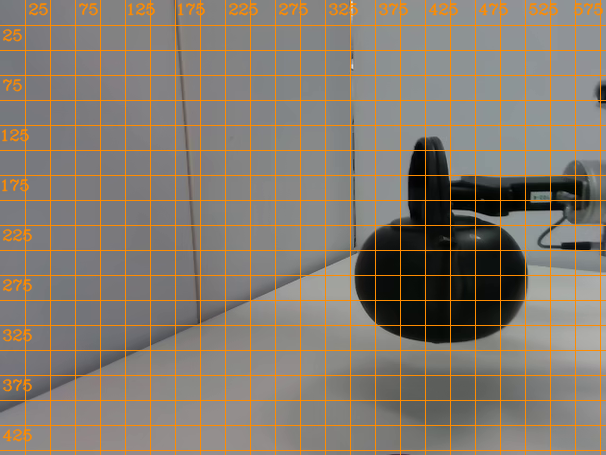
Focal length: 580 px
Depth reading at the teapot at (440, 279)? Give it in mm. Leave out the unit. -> 373
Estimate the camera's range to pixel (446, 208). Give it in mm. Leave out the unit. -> 379
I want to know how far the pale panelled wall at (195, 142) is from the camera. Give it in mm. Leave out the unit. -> 646
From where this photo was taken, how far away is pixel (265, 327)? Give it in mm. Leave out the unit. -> 647
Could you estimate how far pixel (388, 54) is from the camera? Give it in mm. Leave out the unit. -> 905
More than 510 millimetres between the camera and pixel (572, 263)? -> Yep
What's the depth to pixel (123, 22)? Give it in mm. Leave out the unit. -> 555
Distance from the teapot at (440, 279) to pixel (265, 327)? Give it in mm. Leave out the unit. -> 313
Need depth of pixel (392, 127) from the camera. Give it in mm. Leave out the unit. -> 924
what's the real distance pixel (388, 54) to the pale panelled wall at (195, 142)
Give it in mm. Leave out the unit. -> 405
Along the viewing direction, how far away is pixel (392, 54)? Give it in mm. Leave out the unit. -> 901
